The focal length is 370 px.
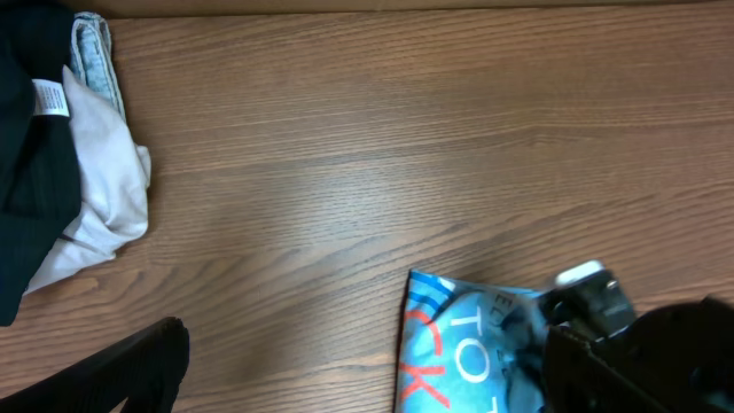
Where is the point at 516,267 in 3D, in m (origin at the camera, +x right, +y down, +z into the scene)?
(0.170, 0.069, 0.426)

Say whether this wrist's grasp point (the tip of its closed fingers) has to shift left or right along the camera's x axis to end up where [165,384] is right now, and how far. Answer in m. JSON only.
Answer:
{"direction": "left", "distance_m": 0.046}

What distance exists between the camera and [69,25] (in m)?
0.31

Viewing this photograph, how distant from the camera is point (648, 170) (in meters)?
0.48

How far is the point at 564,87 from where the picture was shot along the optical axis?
46.6cm

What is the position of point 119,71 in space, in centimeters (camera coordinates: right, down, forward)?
(-24.8, -13.6, 36.8)

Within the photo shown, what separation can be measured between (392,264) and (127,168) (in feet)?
0.84

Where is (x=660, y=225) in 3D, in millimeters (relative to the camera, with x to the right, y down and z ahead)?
(372, 23, 470)

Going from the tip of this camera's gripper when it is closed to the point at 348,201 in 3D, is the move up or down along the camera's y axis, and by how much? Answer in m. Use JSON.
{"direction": "up", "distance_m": 0.041}

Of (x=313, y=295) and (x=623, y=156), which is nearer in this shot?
(x=313, y=295)

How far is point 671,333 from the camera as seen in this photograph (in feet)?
0.58

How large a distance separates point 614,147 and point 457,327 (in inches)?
12.69

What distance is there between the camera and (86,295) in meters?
0.34

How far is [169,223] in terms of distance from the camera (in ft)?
1.19

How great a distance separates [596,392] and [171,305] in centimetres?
36.8

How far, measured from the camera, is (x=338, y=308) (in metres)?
0.38

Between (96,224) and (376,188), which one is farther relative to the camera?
(376,188)

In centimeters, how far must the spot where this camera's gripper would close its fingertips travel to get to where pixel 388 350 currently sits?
31.5

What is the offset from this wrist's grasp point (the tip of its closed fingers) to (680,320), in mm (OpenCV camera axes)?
(153, 21, 85)

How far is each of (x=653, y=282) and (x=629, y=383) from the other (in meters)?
0.50

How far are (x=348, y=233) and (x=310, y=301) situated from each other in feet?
0.26

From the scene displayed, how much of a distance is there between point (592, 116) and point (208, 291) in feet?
1.62

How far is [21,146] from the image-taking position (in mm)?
252

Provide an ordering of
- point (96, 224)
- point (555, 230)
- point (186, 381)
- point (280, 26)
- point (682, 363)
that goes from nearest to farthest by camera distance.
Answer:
1. point (682, 363)
2. point (96, 224)
3. point (186, 381)
4. point (280, 26)
5. point (555, 230)

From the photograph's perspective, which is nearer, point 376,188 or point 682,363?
point 682,363

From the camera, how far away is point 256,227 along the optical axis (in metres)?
0.38

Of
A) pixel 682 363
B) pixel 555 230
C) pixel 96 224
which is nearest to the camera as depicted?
pixel 682 363
